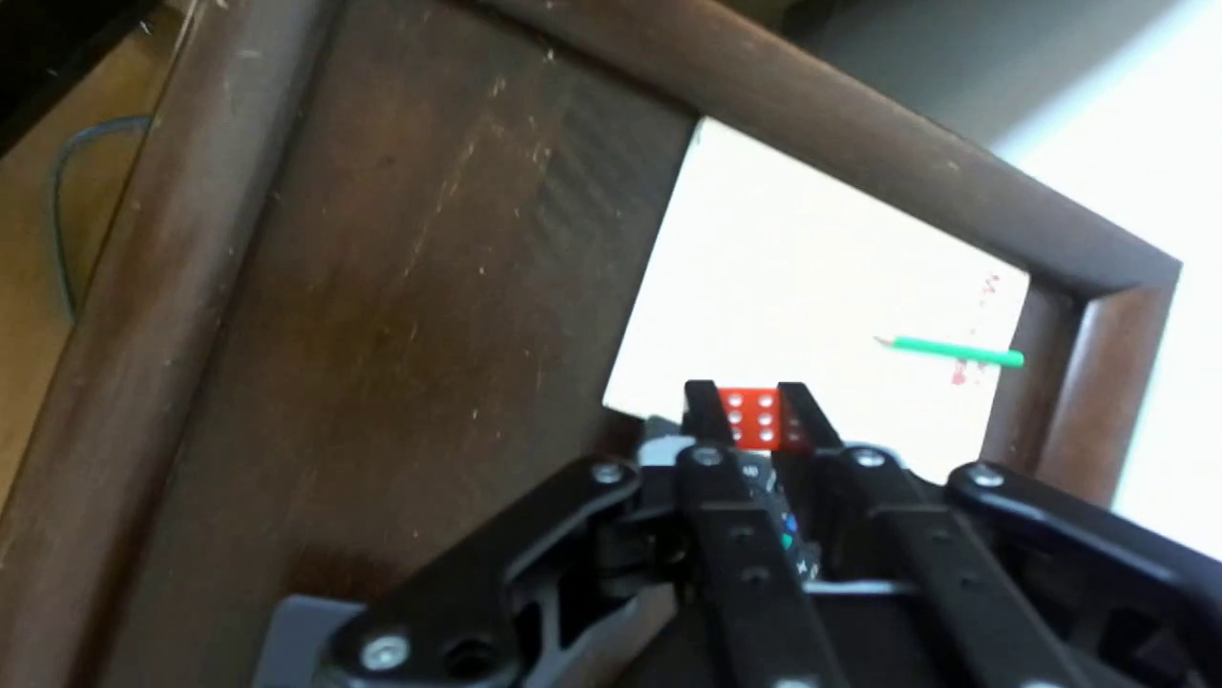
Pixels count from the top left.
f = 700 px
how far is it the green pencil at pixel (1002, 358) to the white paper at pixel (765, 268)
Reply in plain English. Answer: Just about 0.132 m.
